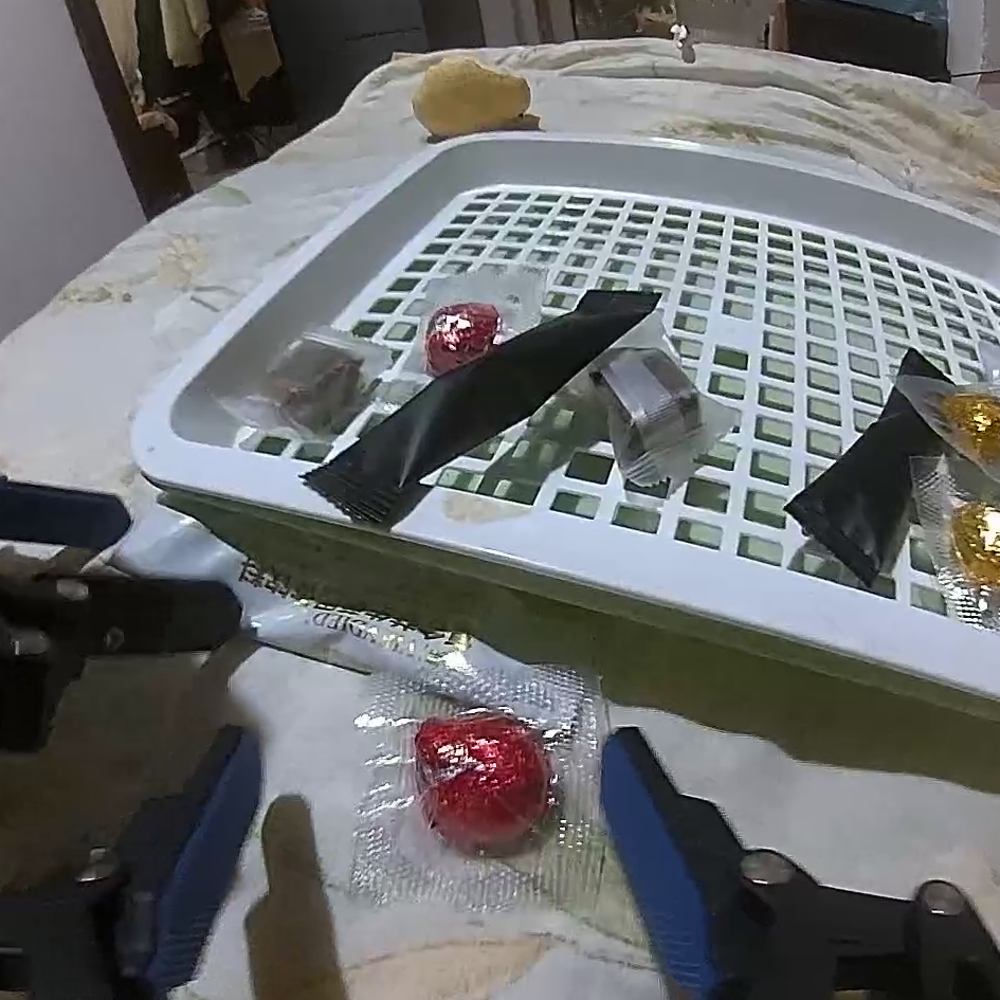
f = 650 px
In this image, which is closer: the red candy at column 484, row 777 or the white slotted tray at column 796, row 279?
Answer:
the red candy
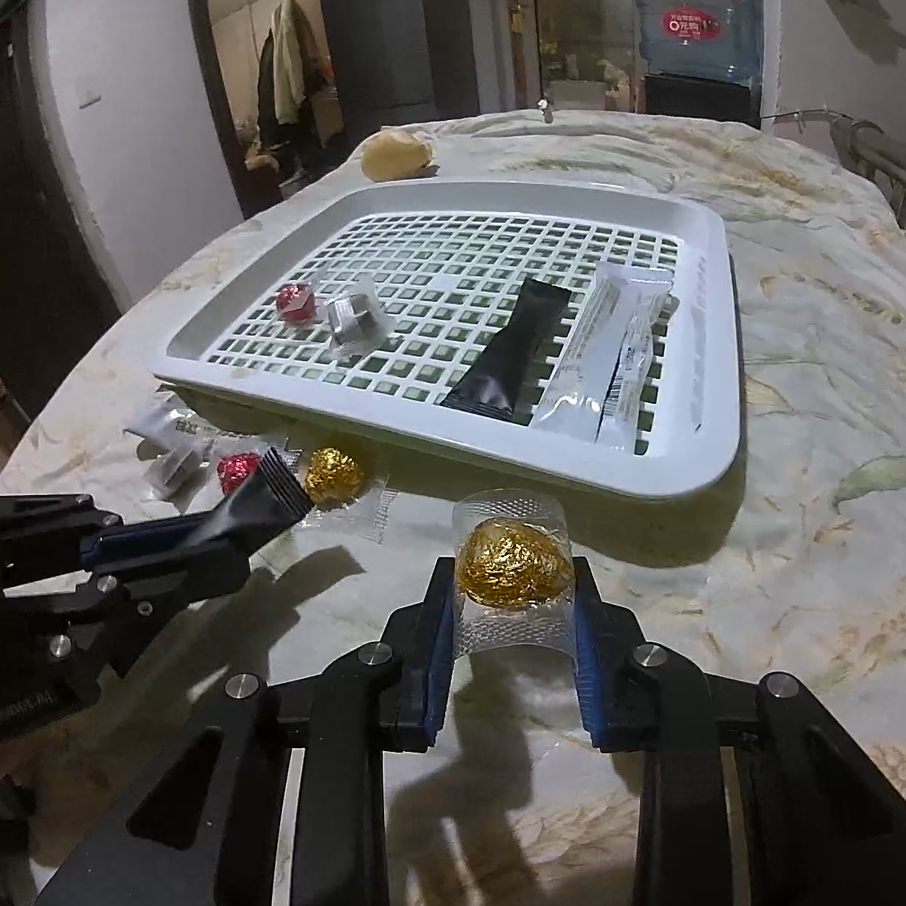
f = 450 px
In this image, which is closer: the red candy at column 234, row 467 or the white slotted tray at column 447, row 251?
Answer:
the red candy
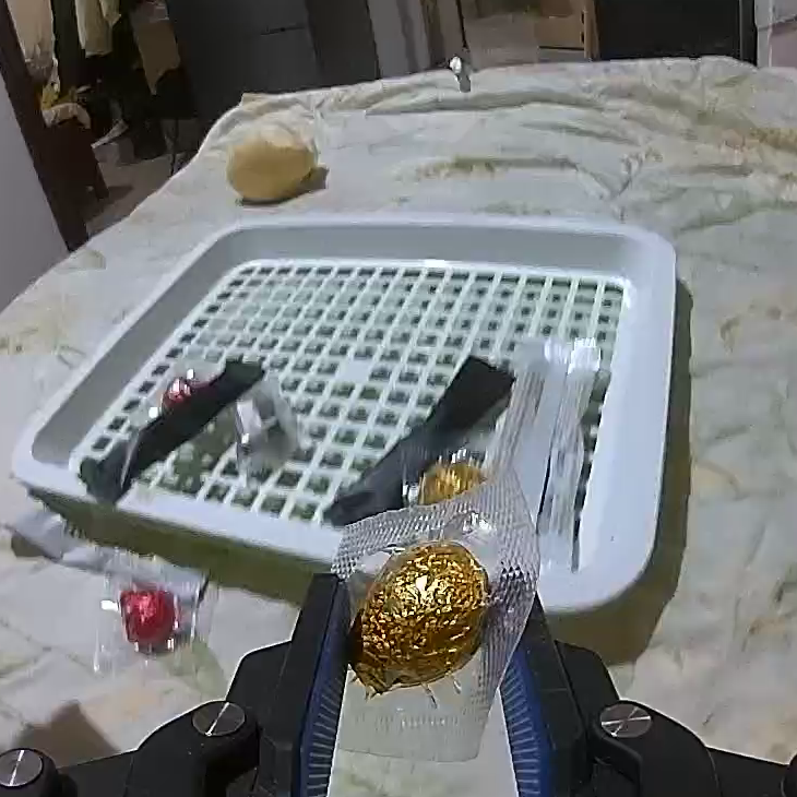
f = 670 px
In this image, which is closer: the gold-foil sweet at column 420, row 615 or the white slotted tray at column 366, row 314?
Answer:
the gold-foil sweet
